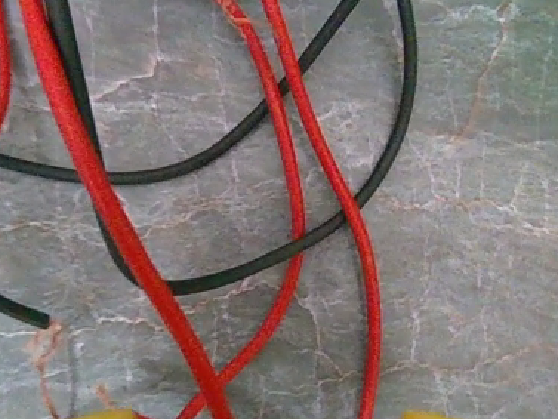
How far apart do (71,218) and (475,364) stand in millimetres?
106

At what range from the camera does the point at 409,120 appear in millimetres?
141

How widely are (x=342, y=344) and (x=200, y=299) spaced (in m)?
0.036

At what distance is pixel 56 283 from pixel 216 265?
0.040 m

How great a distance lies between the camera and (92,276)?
141 mm

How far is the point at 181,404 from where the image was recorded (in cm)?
14.1

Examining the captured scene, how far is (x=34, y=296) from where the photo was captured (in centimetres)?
14.1

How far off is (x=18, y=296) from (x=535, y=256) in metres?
0.128

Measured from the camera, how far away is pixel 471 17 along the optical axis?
145mm

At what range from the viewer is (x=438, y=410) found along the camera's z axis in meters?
0.141

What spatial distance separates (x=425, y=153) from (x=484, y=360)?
0.053 meters

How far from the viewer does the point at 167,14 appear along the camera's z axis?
0.144 metres

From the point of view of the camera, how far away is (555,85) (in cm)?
14.4

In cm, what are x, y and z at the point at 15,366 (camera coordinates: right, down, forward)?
(-6.5, 3.9, 14.0)

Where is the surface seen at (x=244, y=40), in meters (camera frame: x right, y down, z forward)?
(-0.009, -0.042, 0.144)

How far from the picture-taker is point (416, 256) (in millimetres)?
142

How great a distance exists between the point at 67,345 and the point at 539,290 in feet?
0.384

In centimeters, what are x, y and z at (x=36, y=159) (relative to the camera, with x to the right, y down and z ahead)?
(-6.0, -1.2, 14.2)
